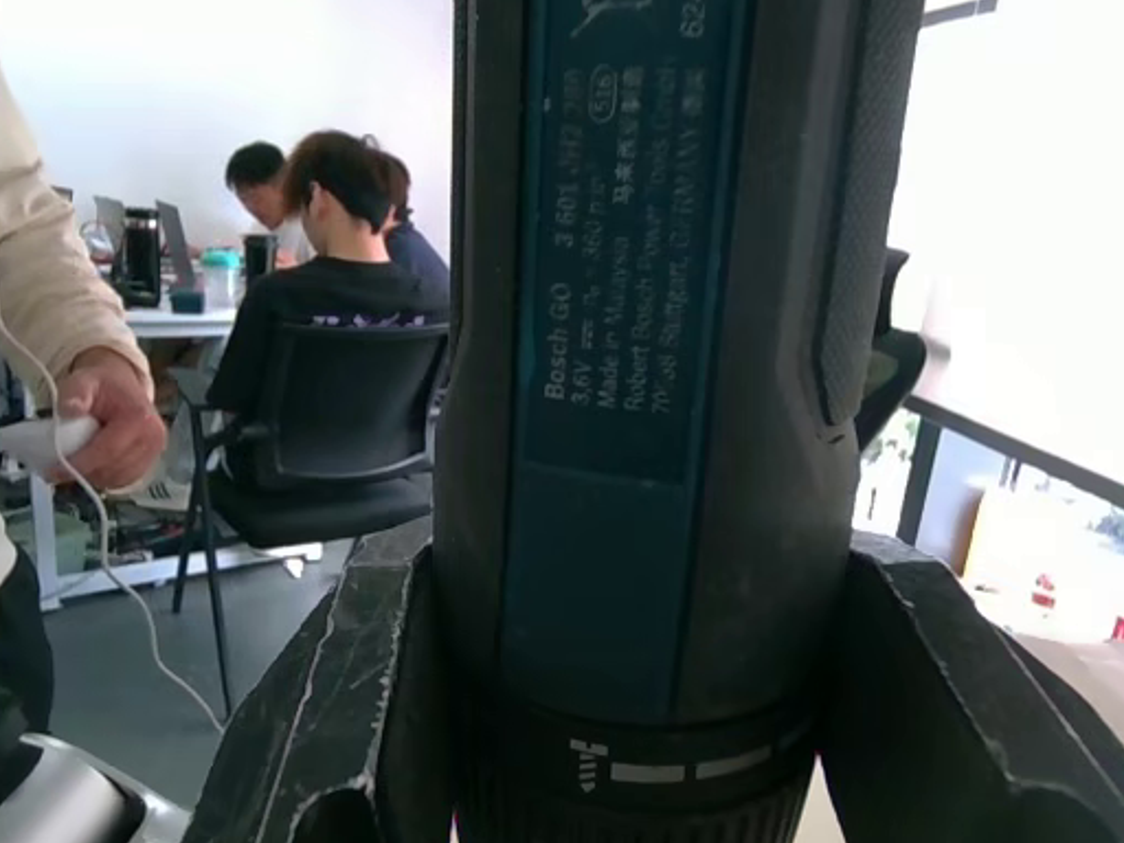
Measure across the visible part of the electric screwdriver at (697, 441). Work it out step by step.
Actual size ≈ 3.4 cm
Opposite edges: (439, 430), (856, 448)
Apparent size = sqrt((856 - 439)^2 + (448 - 430)^2) = 417 px
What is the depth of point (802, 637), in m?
0.07
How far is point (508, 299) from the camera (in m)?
0.06
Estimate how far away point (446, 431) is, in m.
0.07
